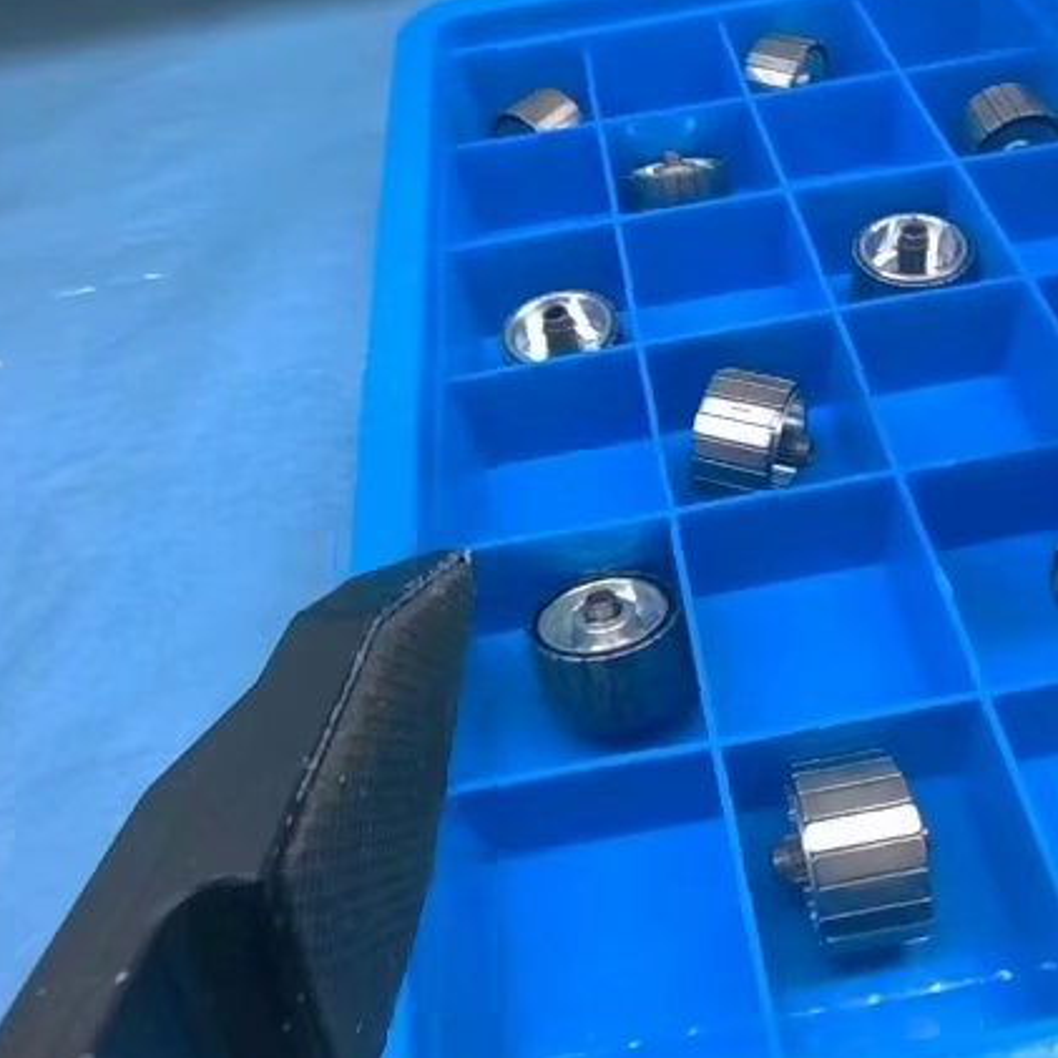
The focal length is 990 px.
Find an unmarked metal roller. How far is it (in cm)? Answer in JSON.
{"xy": [616, 677], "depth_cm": 20.9}
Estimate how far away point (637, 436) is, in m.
0.272
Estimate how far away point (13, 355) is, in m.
0.361
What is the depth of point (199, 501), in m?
0.297
